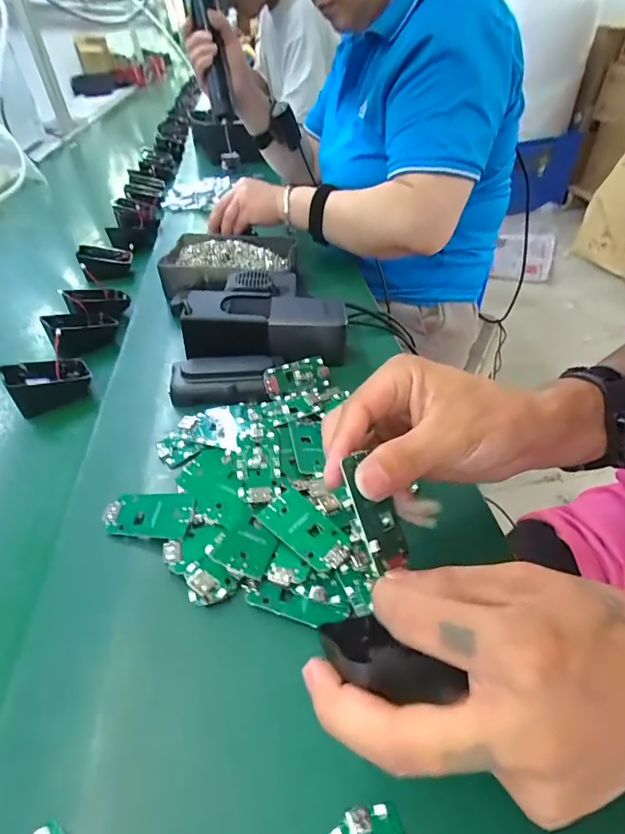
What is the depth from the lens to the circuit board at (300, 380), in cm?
39.9
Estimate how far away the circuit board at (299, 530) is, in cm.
27.8
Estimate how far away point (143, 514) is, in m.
0.290
